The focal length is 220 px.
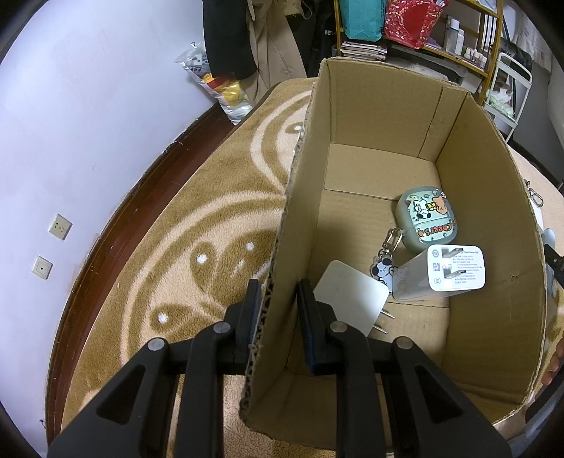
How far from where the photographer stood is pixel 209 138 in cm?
101.1

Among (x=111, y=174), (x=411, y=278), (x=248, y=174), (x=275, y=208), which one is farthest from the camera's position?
(x=111, y=174)

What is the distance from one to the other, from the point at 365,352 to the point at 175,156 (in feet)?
3.598

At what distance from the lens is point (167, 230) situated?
0.237 meters

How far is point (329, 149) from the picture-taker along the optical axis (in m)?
0.228

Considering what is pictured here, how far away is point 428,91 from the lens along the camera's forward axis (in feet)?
0.427

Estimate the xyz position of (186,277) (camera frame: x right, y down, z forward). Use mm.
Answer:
(-94, 48, 204)

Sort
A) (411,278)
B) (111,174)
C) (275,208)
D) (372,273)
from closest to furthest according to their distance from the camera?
(411,278), (372,273), (275,208), (111,174)

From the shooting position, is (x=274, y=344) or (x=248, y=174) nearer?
(x=274, y=344)

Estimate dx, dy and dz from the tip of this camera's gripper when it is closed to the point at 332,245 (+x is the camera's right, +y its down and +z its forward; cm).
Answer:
(4.6, -2.2, 5.1)

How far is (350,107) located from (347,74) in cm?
3.8

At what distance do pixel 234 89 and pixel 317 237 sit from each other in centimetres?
89.7

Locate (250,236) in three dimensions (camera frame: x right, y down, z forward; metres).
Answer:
(-0.028, 0.006, 0.213)

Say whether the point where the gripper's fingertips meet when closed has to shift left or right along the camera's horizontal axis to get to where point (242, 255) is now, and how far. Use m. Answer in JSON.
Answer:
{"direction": "left", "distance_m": 0.035}

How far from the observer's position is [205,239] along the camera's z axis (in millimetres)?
221

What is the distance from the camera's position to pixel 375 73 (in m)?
0.138

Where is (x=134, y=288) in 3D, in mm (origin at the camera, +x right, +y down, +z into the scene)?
(-168, 68, 207)

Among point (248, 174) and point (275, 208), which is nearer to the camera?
point (275, 208)

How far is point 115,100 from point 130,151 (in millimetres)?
245

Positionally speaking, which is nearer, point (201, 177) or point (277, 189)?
point (277, 189)

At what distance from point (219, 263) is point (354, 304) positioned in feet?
0.429

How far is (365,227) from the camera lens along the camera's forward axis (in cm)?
18.2

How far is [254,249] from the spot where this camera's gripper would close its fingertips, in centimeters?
8.1

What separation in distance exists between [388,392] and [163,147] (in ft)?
3.601

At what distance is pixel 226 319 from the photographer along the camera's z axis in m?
0.086

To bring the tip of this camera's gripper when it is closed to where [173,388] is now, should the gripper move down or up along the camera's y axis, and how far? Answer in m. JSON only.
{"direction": "down", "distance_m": 0.022}

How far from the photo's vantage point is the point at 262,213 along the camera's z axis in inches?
8.76
